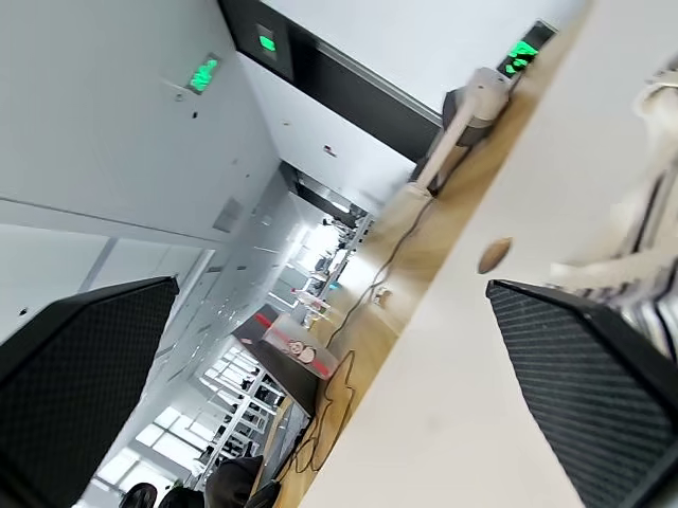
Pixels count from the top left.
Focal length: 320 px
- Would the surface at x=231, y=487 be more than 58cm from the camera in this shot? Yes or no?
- yes
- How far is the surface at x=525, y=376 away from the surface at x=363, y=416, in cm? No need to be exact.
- 37cm
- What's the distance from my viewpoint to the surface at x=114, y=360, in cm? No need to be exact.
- 7cm
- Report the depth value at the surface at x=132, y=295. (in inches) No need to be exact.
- 3in
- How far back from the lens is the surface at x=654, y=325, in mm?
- 148mm
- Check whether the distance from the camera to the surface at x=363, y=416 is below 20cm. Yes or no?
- no
